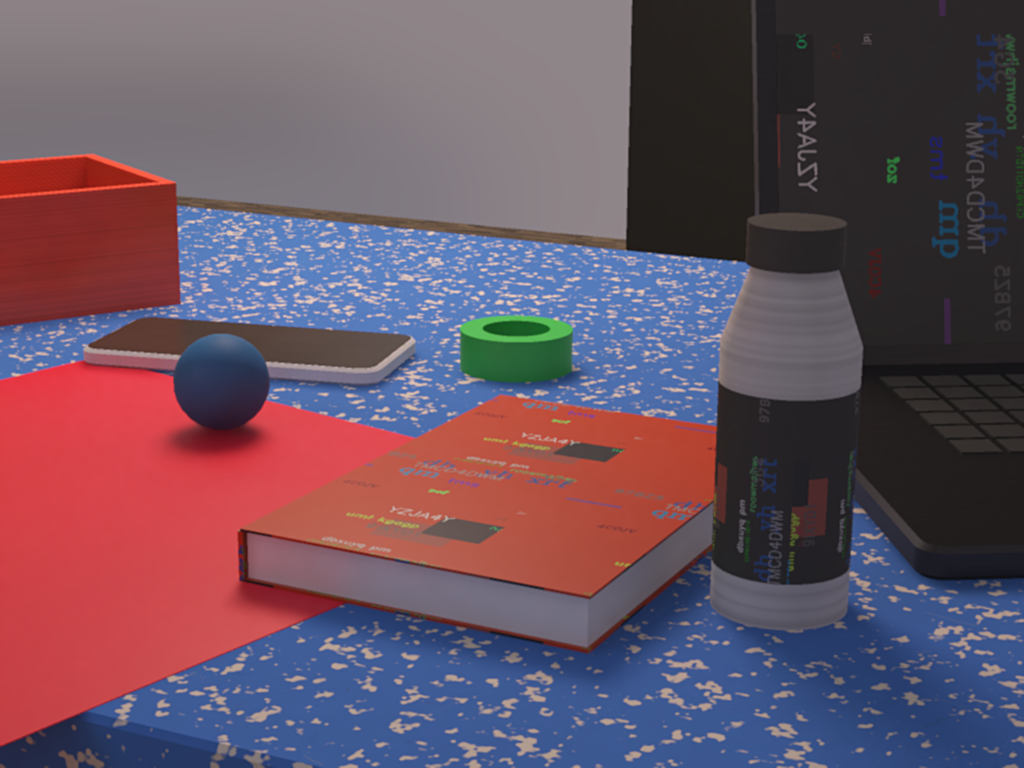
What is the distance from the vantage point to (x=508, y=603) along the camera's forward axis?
580mm

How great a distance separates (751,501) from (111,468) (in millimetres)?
278

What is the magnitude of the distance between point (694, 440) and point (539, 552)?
13.7 centimetres

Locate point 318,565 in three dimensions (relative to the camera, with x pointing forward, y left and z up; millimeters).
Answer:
(609, 62, -58)

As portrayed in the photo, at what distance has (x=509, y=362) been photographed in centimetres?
86.5

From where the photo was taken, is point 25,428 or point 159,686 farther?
point 25,428

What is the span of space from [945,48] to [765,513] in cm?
35.8

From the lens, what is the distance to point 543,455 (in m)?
0.697

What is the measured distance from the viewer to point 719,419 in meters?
0.589

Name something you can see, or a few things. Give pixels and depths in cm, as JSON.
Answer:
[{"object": "phone", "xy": [274, 342], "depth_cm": 90.0}, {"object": "ball", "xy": [221, 381], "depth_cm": 76.7}]

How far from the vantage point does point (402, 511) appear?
636mm

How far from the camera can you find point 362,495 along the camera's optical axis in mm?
651

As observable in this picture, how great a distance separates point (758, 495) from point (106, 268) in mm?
507

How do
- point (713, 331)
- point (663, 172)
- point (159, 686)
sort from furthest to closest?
point (663, 172)
point (713, 331)
point (159, 686)

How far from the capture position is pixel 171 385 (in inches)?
33.69

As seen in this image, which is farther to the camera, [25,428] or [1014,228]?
[1014,228]

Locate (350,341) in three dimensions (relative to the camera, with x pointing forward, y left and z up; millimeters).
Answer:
(904, 77, 20)

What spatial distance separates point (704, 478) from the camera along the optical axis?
0.673 meters
